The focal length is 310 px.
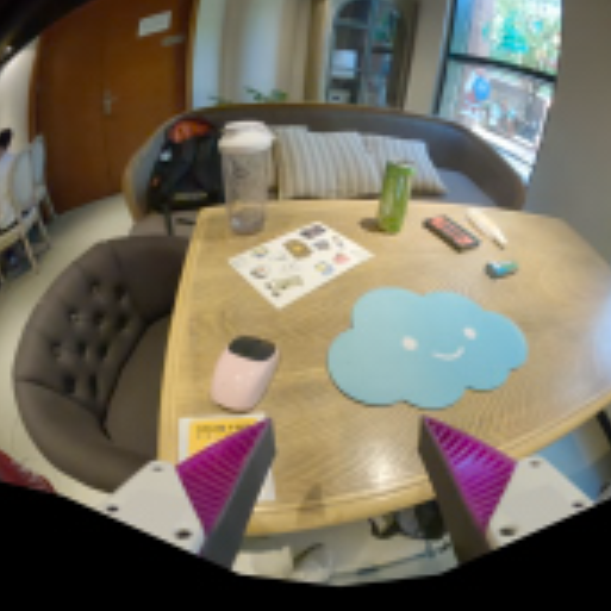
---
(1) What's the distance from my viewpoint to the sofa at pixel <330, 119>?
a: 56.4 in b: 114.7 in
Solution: a: 56.4 in
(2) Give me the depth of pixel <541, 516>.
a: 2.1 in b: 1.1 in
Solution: a: 2.1 in
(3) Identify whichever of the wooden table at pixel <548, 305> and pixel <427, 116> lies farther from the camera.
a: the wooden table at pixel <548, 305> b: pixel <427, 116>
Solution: b: pixel <427, 116>
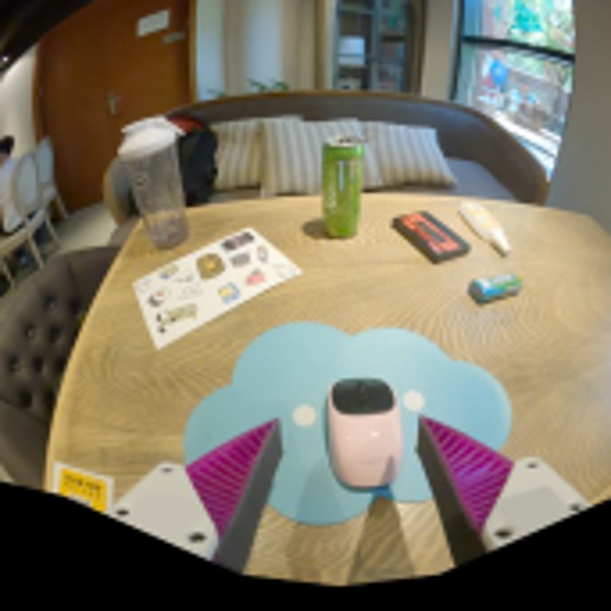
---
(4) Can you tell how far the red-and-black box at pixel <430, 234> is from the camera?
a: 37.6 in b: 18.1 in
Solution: b: 18.1 in
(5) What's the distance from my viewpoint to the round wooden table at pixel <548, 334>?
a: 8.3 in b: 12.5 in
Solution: b: 12.5 in
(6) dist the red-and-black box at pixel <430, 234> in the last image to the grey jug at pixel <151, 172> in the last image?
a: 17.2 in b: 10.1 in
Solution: a: 17.2 in
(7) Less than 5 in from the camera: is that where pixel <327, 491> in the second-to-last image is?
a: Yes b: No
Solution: b: No
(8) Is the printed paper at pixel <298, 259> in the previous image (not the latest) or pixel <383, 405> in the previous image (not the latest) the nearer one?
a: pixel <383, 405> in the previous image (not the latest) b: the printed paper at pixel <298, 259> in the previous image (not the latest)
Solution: a: pixel <383, 405> in the previous image (not the latest)
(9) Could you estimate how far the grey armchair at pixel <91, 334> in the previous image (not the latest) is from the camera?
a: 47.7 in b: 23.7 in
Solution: b: 23.7 in
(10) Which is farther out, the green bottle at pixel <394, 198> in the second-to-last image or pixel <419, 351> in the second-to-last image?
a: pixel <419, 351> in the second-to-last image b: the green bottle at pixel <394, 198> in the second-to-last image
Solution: b: the green bottle at pixel <394, 198> in the second-to-last image
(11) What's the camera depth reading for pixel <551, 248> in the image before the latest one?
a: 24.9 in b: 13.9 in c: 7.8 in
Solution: a: 24.9 in
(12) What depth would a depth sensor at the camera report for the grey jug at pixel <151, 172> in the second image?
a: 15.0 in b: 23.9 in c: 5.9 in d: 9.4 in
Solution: a: 15.0 in
